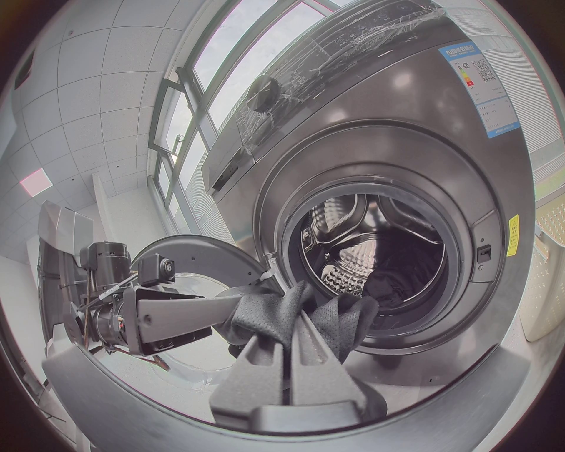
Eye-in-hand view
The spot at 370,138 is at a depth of 15.0 centimeters.
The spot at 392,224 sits 40.6 centimeters from the camera.
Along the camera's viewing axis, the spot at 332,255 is 60.0 centimeters out.
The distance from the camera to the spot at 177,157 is 207.0 centimeters.
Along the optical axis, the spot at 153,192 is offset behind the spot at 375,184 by 289.0 centimeters.
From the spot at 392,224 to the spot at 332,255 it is 26.8 centimeters.
